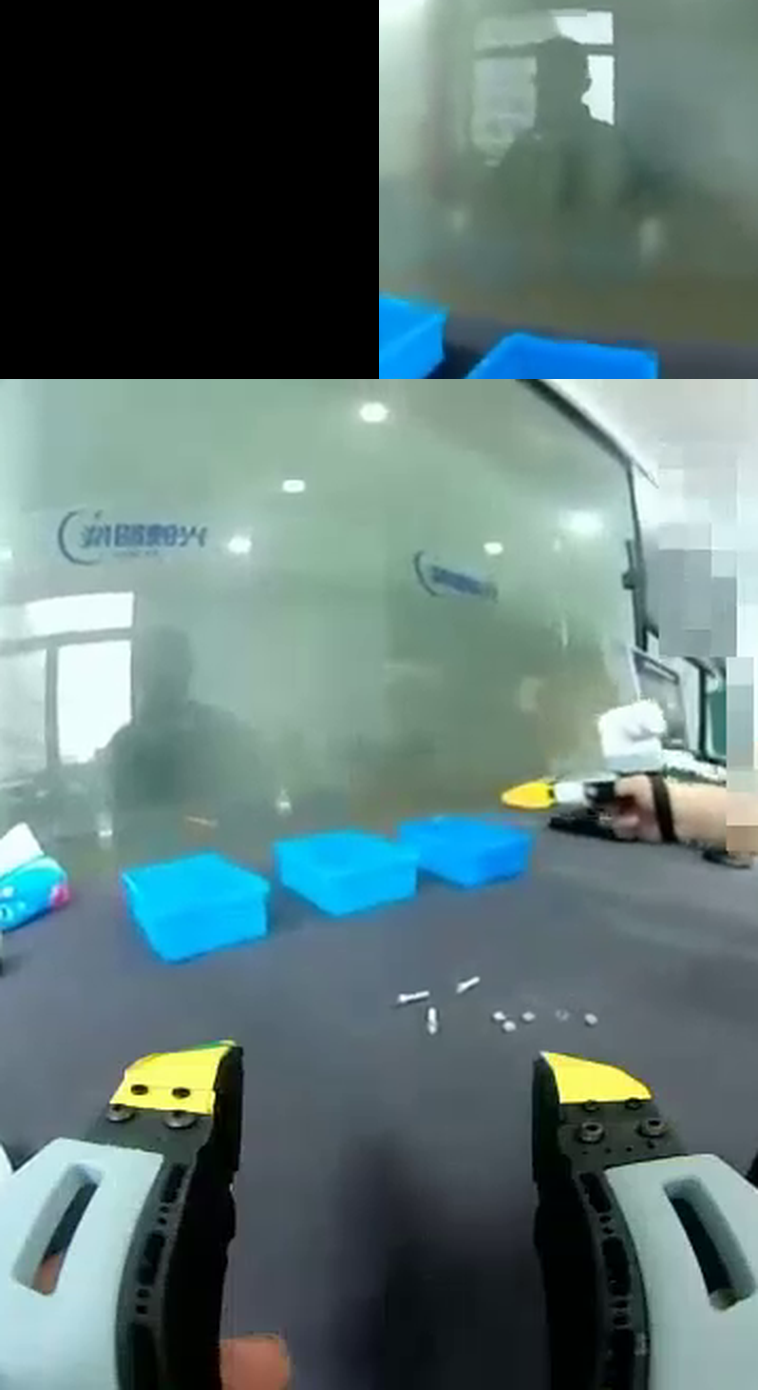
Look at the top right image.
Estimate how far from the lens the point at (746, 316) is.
42.1 cm.

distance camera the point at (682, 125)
41.7 cm.

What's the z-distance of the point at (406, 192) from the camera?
48.8 cm.

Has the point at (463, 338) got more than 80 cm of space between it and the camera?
Nope.

